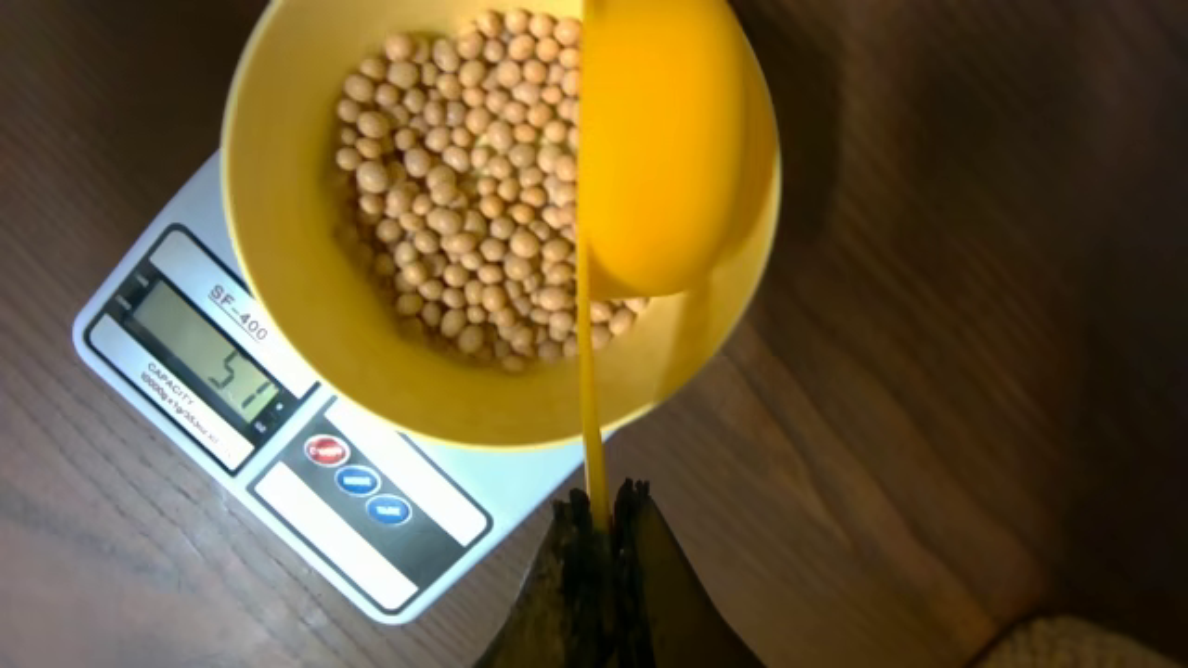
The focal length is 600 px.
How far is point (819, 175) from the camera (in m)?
0.213
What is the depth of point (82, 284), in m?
0.210
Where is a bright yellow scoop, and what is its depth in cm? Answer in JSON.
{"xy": [661, 45], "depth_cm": 10.5}
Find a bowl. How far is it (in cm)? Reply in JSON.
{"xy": [459, 405], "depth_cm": 14.8}
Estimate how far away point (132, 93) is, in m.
0.203
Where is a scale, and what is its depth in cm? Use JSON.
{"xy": [390, 507], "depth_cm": 20.2}
